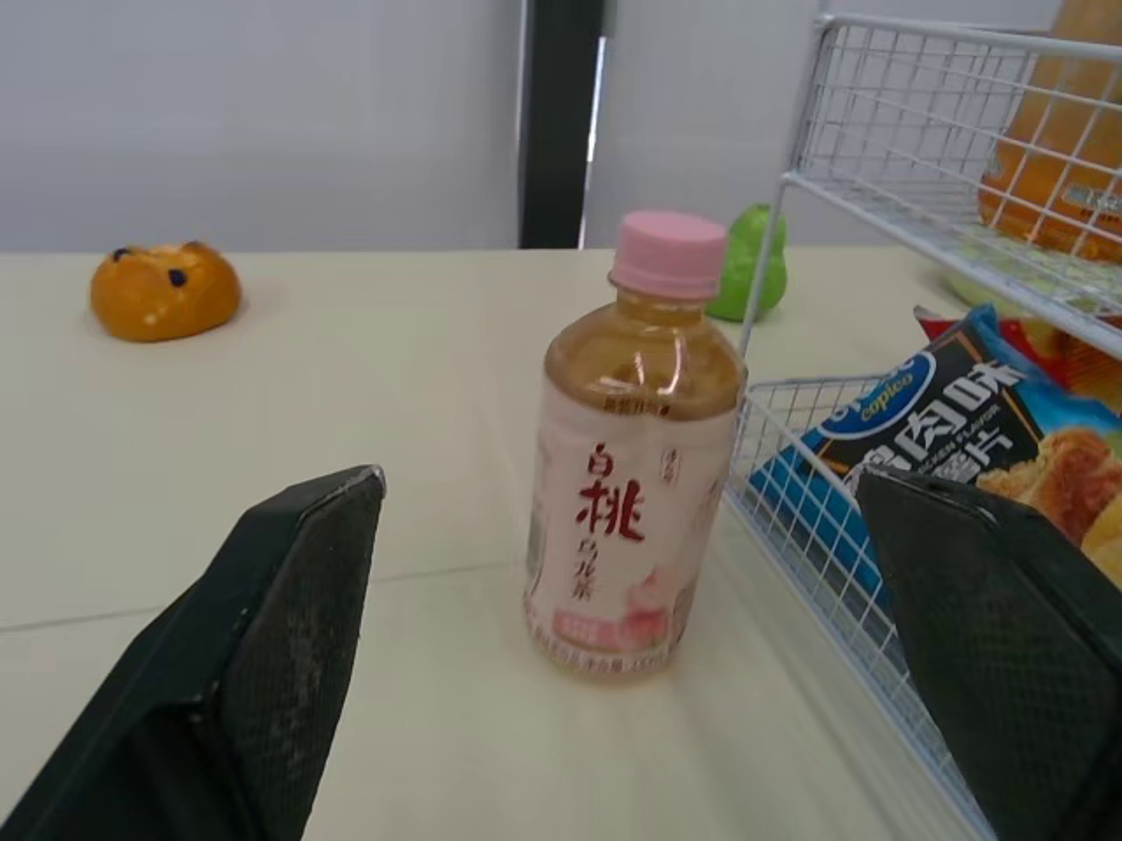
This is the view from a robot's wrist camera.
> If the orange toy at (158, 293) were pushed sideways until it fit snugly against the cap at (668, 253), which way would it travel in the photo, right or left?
right
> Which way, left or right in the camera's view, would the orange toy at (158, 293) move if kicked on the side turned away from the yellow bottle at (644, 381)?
right
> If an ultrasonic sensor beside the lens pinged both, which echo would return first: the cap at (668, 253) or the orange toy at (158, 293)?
the cap
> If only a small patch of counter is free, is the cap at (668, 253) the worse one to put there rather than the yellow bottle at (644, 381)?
no
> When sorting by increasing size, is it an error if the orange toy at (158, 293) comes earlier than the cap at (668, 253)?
yes
